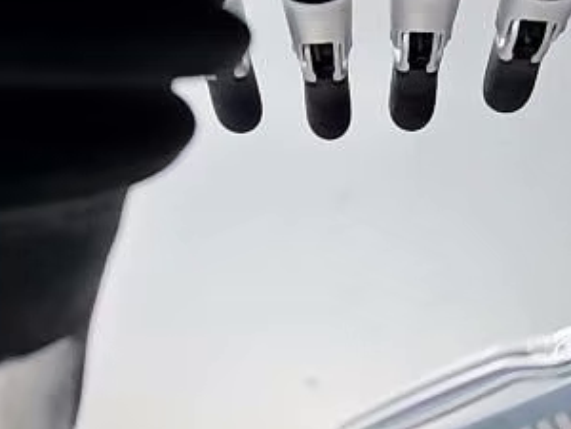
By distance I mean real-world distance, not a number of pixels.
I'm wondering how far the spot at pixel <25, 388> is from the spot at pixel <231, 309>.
887 millimetres

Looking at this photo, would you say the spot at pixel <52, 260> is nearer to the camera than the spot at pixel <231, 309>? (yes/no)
Yes

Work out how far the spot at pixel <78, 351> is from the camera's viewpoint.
79 millimetres

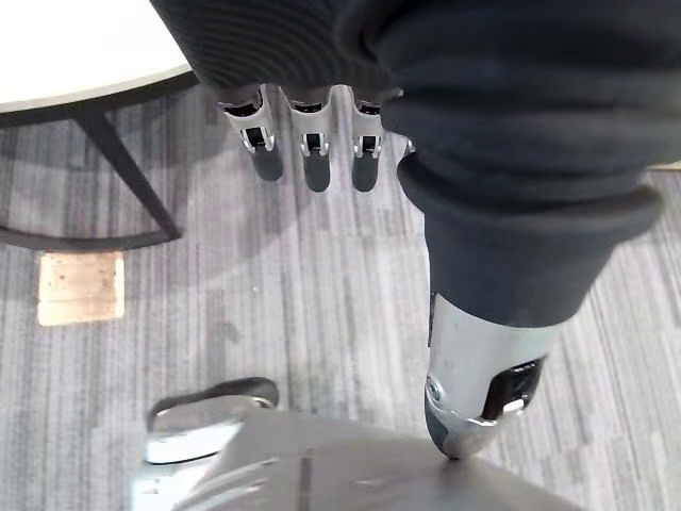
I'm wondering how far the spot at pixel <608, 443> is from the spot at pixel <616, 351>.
194 millimetres

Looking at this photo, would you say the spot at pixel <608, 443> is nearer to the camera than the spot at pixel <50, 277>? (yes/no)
No

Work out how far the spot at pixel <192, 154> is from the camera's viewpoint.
600 millimetres

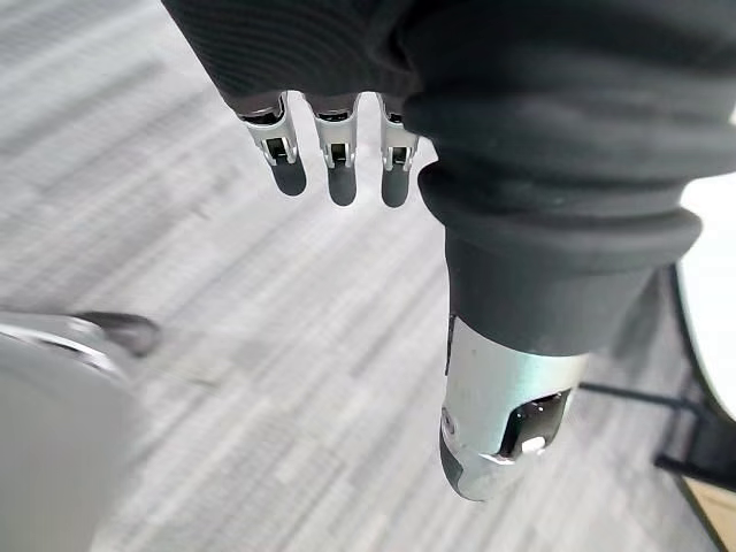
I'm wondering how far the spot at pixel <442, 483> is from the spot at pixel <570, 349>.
772 millimetres

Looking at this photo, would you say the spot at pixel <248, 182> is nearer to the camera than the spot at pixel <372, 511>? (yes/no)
Yes

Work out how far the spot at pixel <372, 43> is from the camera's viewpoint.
64 millimetres

